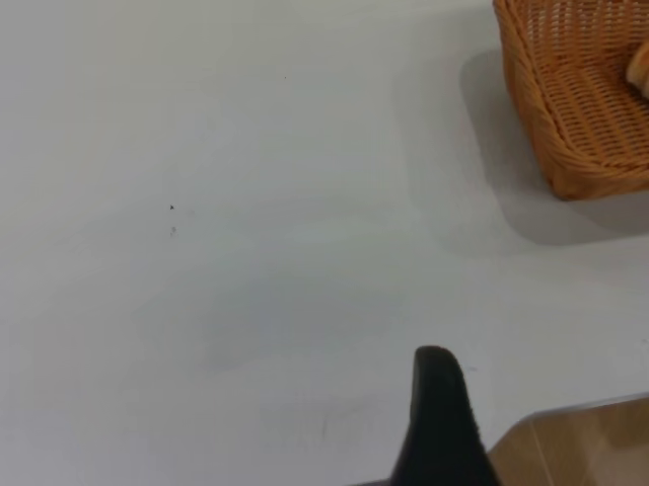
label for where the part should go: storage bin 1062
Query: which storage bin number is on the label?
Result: the label says storage bin 1062.
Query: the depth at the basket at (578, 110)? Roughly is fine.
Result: Around 51 centimeters.
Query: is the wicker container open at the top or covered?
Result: it's open at the top.
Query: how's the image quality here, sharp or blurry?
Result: fairly clear, slightly soft
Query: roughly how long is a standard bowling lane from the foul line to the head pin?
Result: it's about 18.3 metres, or 60 feet.
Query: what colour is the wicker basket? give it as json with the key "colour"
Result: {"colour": "brown"}
